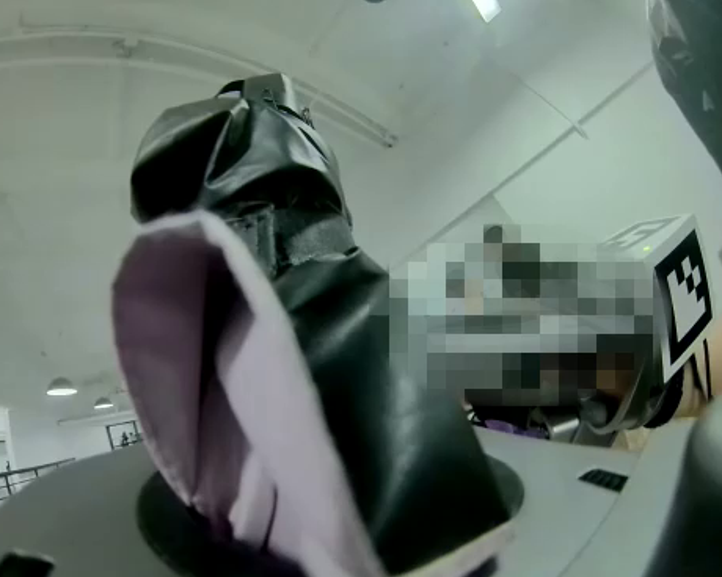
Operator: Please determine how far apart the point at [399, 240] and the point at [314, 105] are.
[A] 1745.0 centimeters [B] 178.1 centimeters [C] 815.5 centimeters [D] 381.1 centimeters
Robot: B
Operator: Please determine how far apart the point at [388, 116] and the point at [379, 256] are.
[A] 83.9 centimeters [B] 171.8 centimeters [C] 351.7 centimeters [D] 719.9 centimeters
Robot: B
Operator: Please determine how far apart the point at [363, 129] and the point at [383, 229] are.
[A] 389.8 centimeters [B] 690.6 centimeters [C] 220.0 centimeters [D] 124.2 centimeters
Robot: D
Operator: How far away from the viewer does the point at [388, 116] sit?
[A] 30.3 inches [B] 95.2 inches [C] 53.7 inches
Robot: B
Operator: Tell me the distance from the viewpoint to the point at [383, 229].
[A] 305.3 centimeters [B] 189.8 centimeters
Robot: A
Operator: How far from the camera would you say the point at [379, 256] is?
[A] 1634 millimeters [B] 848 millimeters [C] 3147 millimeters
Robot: C
